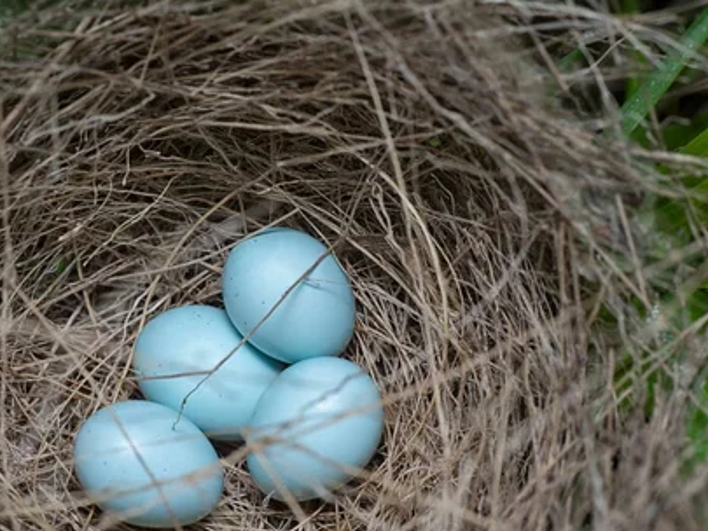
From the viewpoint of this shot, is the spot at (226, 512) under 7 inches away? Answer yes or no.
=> no
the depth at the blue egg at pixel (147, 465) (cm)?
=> 23.6
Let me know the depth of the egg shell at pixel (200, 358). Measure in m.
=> 0.249
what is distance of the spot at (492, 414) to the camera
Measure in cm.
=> 23.3
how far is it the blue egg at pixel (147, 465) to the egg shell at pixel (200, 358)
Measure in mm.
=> 21
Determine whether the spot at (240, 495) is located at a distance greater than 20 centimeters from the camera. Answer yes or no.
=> yes
